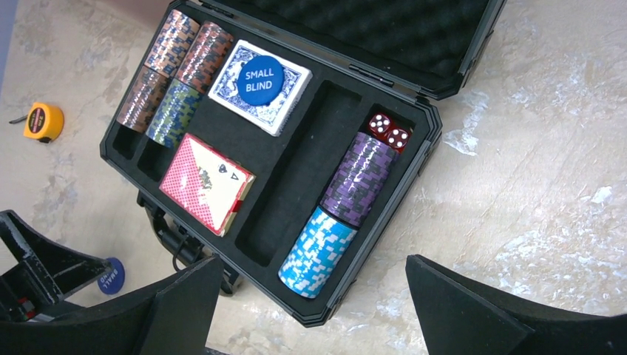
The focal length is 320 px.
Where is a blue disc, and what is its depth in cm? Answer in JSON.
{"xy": [262, 75], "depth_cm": 29.6}
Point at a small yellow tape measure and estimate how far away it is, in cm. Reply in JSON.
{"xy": [44, 117], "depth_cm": 47.5}
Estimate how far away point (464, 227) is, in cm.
28.2
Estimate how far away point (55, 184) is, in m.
0.482
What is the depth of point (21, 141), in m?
0.524
